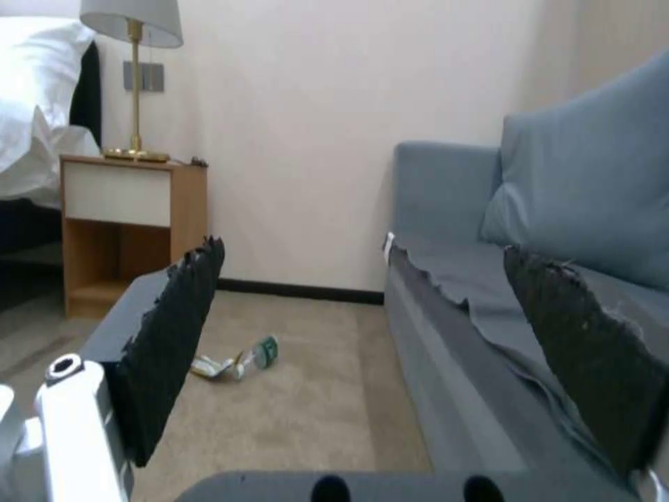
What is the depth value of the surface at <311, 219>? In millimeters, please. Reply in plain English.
The surface at <311, 219> sits 1594 millimeters from the camera.
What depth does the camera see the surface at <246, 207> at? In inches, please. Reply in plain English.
The z-distance from the camera to the surface at <246, 207> is 62.4 inches.
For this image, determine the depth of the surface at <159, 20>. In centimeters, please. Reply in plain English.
From the lens, the surface at <159, 20> is about 118.2 centimeters away.
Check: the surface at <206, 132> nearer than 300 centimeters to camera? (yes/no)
yes
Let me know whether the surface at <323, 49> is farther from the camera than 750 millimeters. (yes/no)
yes
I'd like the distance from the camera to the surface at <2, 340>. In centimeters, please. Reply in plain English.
The z-distance from the camera to the surface at <2, 340> is 105.0 centimeters.
